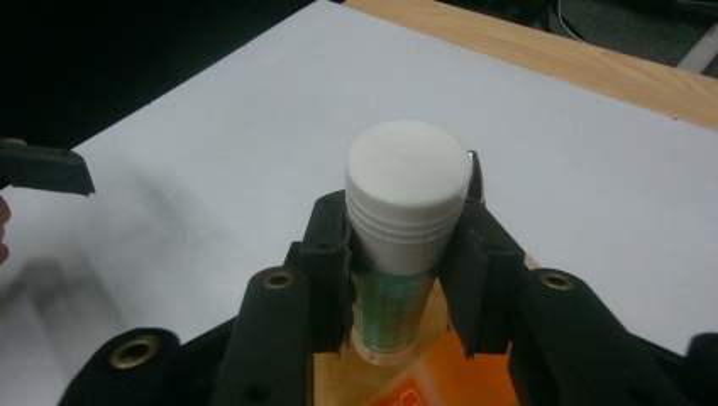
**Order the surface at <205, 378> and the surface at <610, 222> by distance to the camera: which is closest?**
surface at <205, 378>

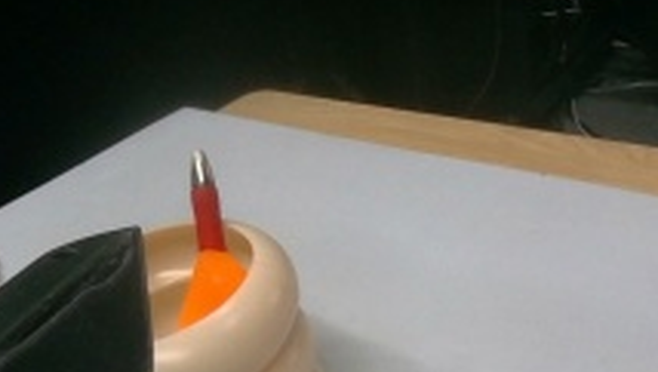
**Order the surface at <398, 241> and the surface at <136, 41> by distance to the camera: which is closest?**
surface at <398, 241>

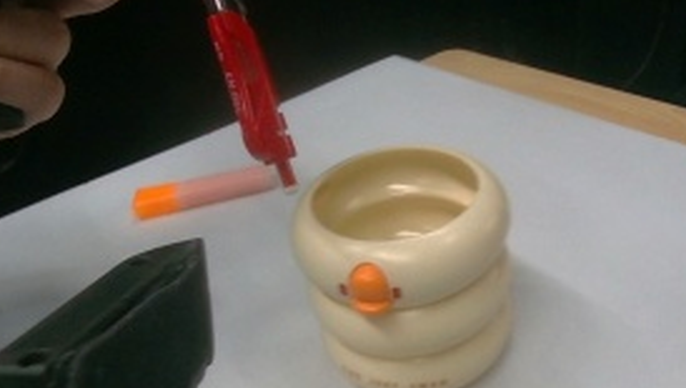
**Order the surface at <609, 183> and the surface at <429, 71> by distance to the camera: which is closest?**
surface at <609, 183>

